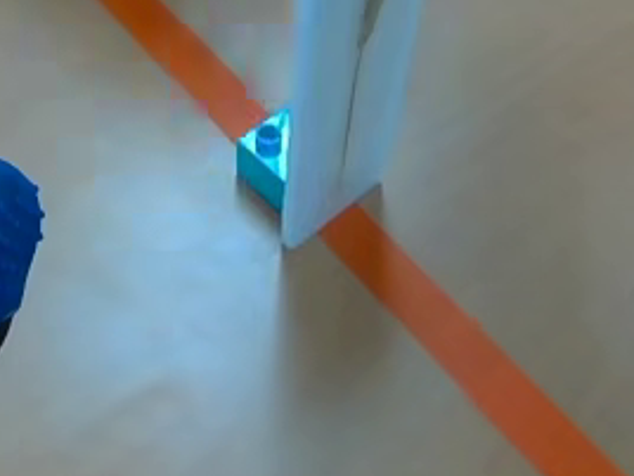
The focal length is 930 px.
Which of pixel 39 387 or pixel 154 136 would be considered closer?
pixel 39 387

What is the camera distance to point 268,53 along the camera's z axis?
348 mm

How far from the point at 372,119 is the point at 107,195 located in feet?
0.308

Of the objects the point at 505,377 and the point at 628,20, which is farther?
the point at 628,20

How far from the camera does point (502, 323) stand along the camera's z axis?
30.5 cm

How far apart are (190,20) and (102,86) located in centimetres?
4.5

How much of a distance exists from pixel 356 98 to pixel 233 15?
0.103 metres

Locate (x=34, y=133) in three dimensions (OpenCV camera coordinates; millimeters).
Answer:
(-98, -37, 323)

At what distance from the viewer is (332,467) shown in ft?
0.914

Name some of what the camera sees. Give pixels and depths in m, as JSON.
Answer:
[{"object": "small teal block", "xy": [261, 157], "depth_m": 0.307}]

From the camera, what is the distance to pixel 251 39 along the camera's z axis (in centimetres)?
35.1

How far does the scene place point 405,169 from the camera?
0.329 meters

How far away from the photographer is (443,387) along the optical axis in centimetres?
29.3

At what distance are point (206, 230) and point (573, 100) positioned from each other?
0.148 metres

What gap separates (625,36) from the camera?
367 mm

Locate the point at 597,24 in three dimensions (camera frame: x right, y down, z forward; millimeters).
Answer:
(113, -86, 368)

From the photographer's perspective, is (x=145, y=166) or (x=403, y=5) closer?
(x=403, y=5)

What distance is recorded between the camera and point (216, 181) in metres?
0.321
